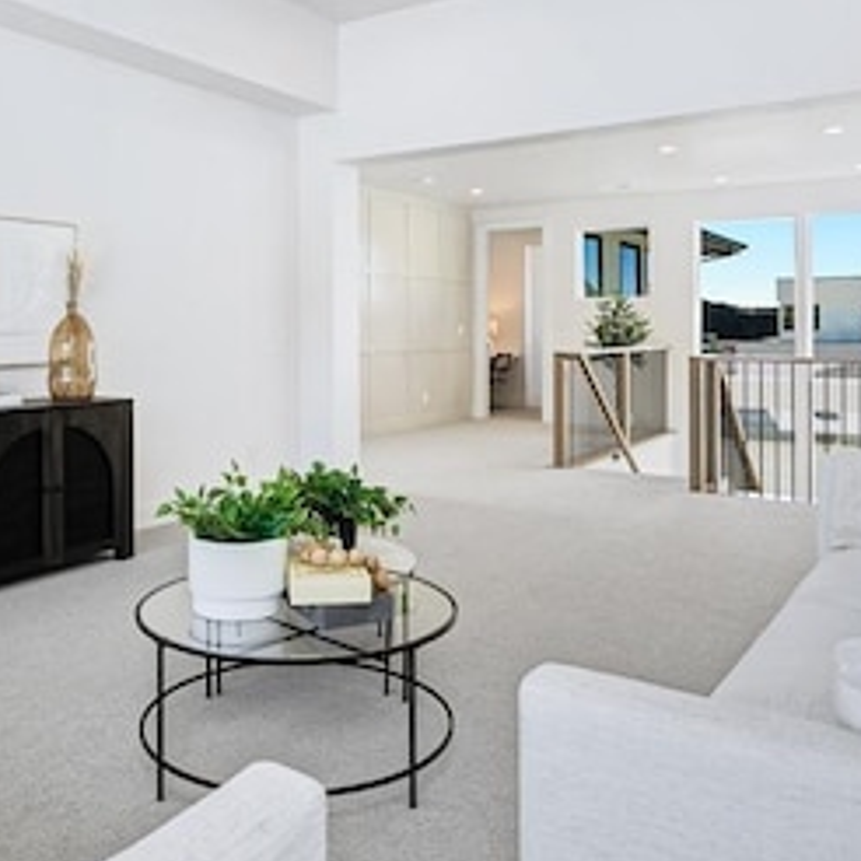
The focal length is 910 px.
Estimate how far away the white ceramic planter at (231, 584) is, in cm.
222.9
